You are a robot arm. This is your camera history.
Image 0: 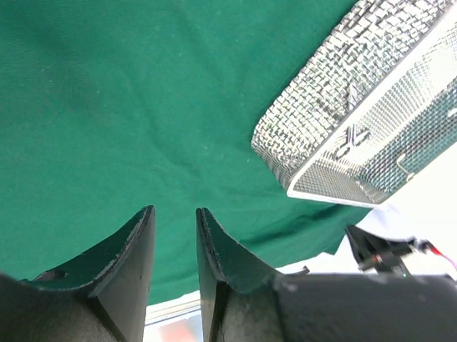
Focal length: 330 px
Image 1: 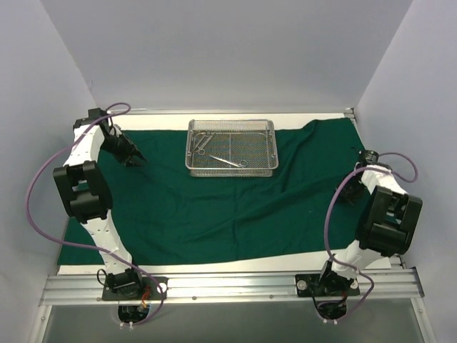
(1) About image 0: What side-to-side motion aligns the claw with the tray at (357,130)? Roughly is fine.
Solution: 9 in right
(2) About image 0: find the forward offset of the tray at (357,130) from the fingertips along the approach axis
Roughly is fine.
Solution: About 10 in
